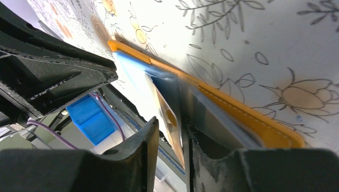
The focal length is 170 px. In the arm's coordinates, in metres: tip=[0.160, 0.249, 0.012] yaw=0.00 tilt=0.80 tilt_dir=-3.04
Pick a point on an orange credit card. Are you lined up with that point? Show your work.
Orange credit card: pixel (173, 116)
Going straight down, the gripper lands at: (170, 119)
Error right in the picture ≈ 0.004 m
Error up in the picture ≈ 0.010 m
Picture right, in the arm's axes = (cos(yaw), sin(yaw)) = (cos(0.00), sin(0.00)) = (1.000, 0.000)
Picture up, in the arm's axes = (-sin(yaw), cos(yaw)) = (0.000, 1.000)
Move = error right · picture right + error up · picture up = 0.004 · (1.000, 0.000) + 0.010 · (0.000, 1.000) = (0.004, 0.010) m
Target = tip + move = (0.160, 0.249) + (0.004, 0.010) = (0.164, 0.259) m
Length of the move = √(0.004² + 0.010²) = 0.011 m
Lined up (within 0.02 m)? 0.011 < 0.02, so yes
